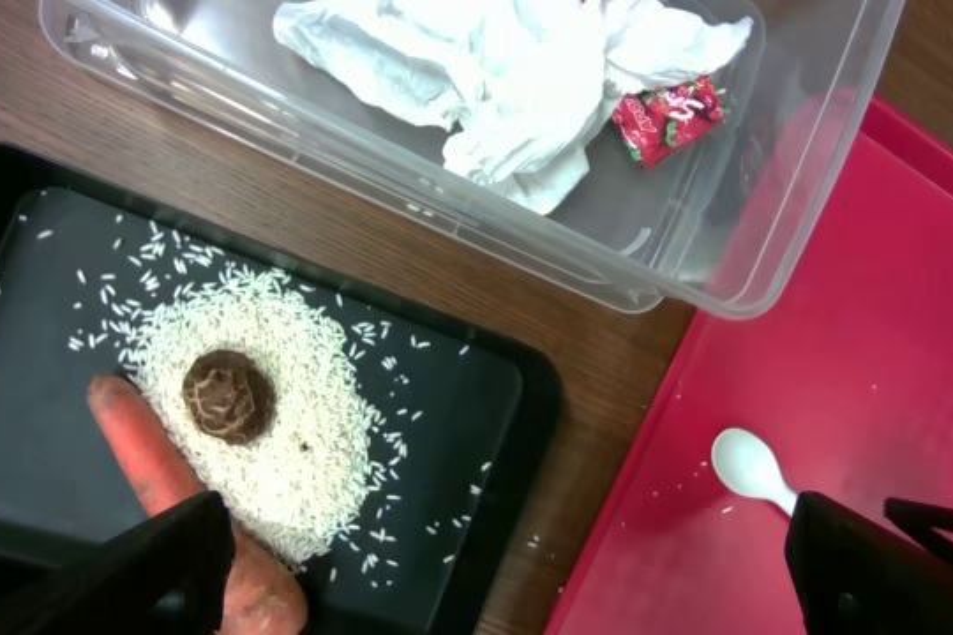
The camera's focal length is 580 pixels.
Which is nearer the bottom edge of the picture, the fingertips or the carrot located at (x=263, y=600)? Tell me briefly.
The carrot located at (x=263, y=600) is closer to the bottom edge than the fingertips.
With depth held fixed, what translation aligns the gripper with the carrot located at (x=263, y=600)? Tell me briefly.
About 11.0 centimeters left and 14.9 centimeters down.
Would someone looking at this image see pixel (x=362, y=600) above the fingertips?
No.
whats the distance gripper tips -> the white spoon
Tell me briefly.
approx 27.9 centimeters
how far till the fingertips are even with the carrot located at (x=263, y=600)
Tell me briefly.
About 9.9 centimeters along the axis.
